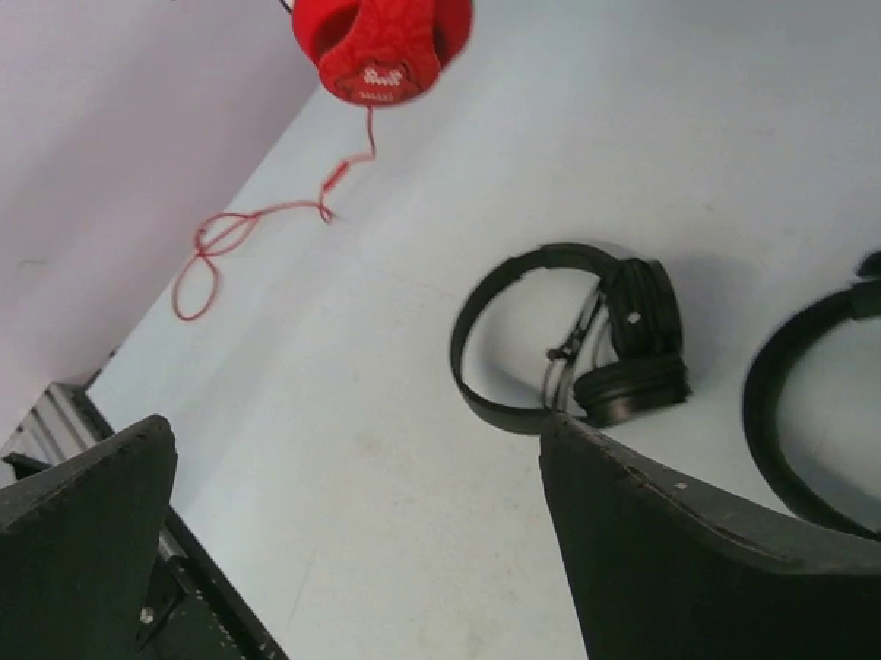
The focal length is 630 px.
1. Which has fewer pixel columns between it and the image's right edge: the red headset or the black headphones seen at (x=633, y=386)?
the black headphones
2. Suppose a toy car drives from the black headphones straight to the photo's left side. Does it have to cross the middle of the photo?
yes
